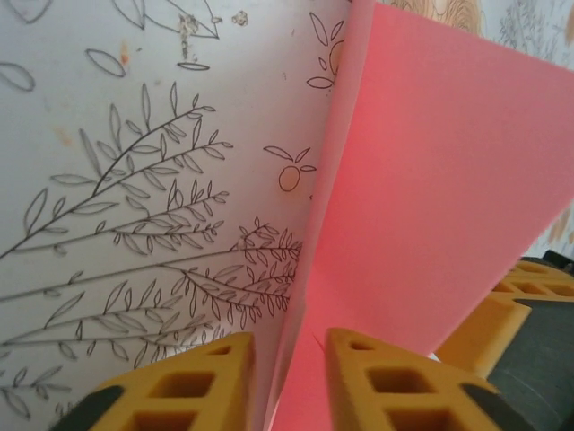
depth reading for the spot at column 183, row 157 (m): 0.085
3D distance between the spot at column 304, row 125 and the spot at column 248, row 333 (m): 0.062
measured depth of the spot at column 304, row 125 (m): 0.108
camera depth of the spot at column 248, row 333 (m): 0.088
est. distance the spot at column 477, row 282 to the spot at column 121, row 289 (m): 0.082
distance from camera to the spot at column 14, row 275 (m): 0.068
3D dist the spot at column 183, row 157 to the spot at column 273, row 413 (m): 0.098
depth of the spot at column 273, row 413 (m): 0.127
